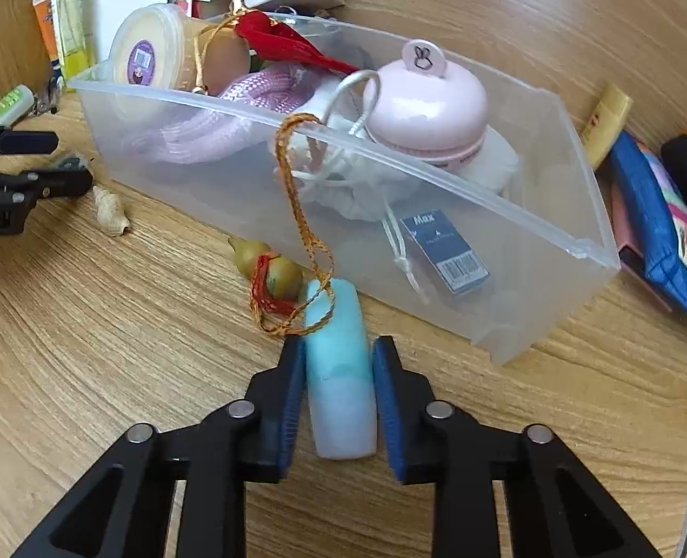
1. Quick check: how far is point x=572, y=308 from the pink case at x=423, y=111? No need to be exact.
About 0.10 m apart.
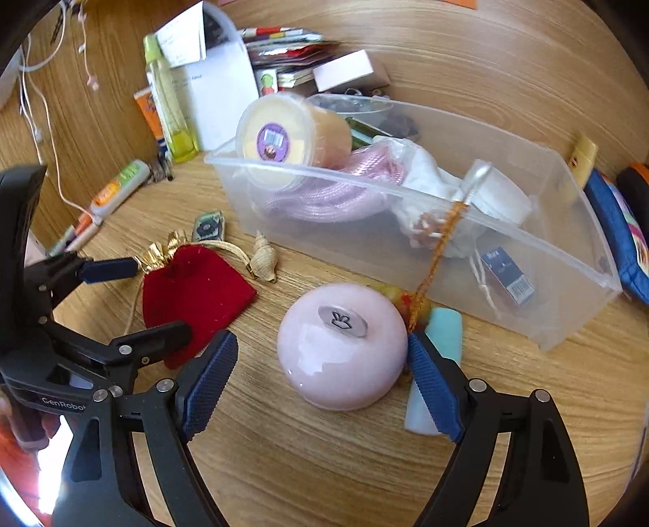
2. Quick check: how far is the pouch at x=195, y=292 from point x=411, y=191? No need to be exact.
About 0.14 m apart.
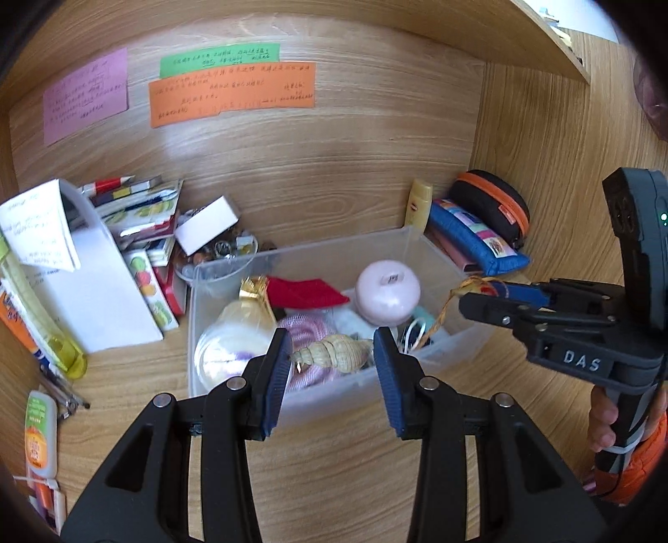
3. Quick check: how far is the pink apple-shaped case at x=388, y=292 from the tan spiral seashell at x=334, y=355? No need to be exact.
About 0.11 m apart.
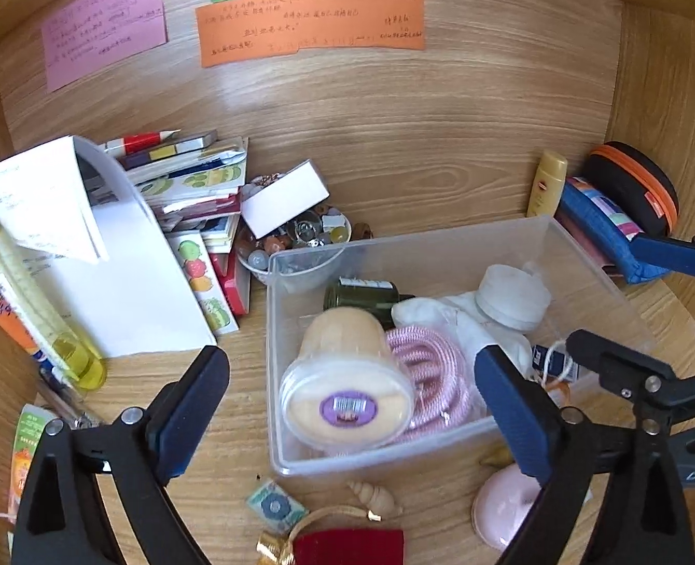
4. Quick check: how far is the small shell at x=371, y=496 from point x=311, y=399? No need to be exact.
About 0.08 m apart.
